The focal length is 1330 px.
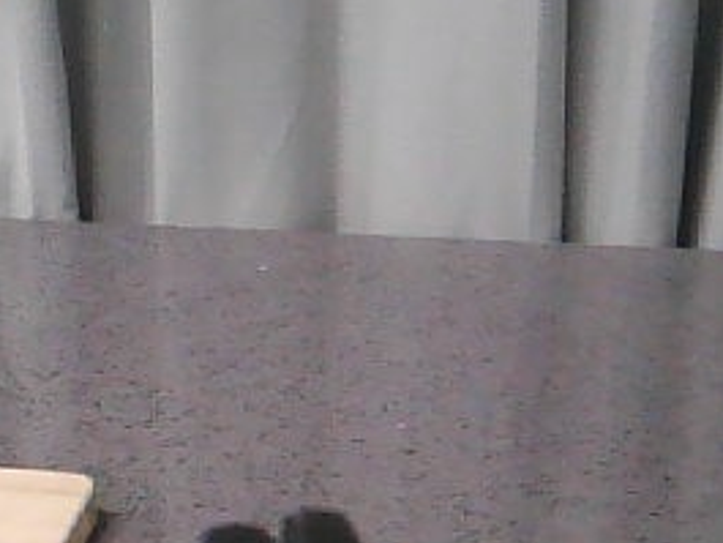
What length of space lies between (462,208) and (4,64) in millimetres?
287

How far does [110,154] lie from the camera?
81.3 centimetres

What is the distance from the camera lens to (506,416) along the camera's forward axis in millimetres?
592

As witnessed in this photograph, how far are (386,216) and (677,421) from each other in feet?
0.905

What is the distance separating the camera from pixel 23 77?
2.558ft

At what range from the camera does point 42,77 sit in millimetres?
781

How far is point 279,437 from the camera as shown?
56.5cm

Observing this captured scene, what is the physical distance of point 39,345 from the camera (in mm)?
645

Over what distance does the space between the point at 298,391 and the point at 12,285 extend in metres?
0.198

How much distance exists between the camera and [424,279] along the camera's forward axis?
2.431 feet

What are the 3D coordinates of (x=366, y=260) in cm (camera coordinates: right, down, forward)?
(0.3, -0.6, 76.5)

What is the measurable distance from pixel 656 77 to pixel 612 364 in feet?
0.657

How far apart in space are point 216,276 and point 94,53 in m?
0.166

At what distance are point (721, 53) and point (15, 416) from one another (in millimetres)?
450

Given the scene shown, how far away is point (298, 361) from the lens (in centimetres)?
63.6

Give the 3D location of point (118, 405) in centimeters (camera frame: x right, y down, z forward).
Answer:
(-10.8, 5.9, 58.7)

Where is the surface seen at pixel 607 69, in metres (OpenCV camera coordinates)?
(0.139, -0.115, 0.769)

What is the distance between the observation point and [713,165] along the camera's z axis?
31.20 inches
